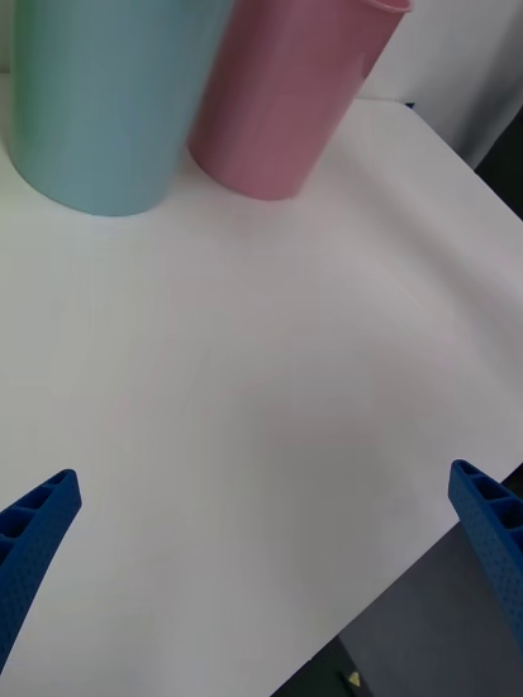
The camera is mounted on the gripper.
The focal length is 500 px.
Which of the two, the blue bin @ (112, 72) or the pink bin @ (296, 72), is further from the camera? The pink bin
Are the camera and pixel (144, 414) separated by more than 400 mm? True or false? False
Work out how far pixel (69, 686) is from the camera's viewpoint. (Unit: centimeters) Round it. 25 cm
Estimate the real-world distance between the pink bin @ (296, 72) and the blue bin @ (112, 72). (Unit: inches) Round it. 7 in
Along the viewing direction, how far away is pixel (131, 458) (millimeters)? 320 mm
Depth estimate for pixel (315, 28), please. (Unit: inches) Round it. 15 in
